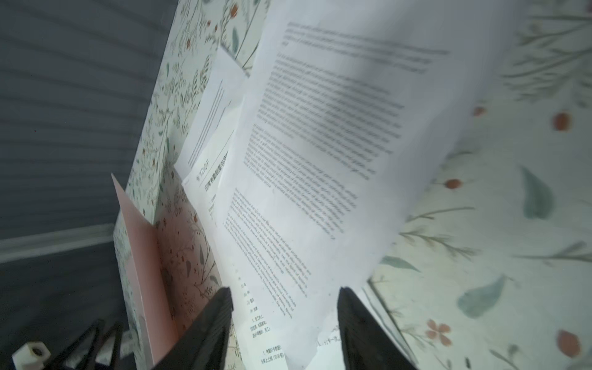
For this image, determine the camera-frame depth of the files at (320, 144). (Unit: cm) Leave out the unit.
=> 18.7
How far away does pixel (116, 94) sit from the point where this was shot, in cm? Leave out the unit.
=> 47.6
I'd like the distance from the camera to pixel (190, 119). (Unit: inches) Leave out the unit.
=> 13.8
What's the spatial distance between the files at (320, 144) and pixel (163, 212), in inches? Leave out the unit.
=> 15.9
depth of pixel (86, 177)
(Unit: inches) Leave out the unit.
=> 23.9
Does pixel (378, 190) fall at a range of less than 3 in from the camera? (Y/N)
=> N
